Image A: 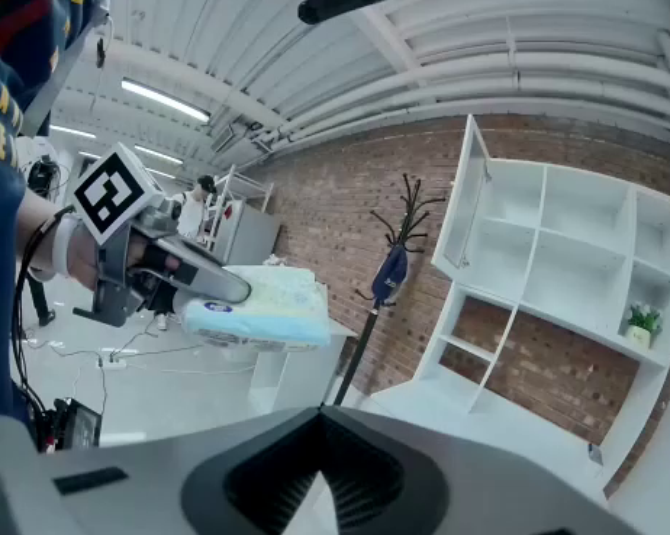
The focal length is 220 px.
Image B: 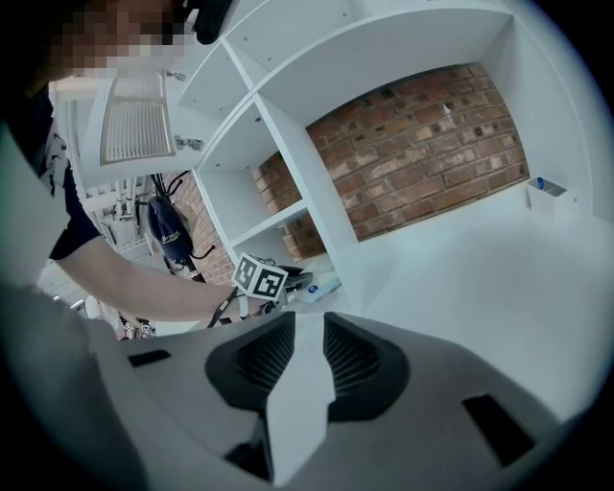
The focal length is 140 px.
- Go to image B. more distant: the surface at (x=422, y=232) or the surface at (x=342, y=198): The surface at (x=342, y=198)
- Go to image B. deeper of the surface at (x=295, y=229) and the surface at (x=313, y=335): The surface at (x=295, y=229)
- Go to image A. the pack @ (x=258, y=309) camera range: 0.2 m
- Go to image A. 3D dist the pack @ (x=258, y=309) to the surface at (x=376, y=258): 1.4 m
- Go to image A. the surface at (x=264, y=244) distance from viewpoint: 2.4 m
